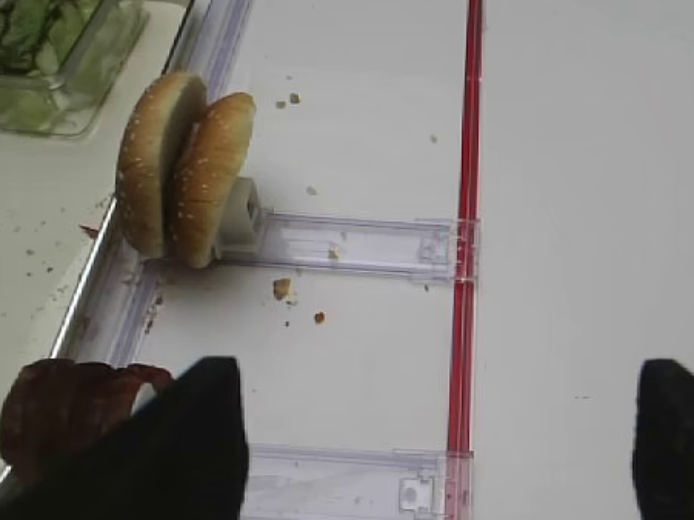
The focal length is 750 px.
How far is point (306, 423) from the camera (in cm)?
34.9
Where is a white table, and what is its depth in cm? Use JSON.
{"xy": [683, 171], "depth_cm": 45.4}
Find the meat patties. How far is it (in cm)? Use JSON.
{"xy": [60, 414], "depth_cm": 28.2}
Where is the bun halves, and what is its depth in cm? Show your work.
Position in the image: (183, 179)
Edge pixels: (183, 262), (230, 95)
Span in pixels = sqrt((230 - 183)^2 + (262 - 95)^2) = 173 px
True span ≈ 8.1 cm
Depth = focal length * true span / span in pixels = 750 * 8.1 / 173 = 35.1 cm
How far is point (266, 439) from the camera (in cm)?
34.4
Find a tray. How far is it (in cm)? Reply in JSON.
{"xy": [6, 326], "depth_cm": 37.0}
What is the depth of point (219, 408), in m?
0.105
